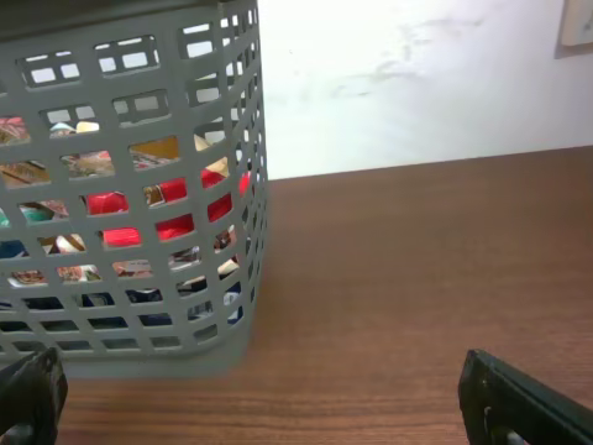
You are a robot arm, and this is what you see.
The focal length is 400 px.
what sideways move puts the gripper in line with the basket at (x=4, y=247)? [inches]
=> 6.2 inches left
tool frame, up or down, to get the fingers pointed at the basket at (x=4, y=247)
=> down
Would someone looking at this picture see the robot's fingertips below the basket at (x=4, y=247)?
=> yes
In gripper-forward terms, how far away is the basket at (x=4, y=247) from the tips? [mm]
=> roughly 139 millimeters
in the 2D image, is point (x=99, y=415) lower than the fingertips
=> yes
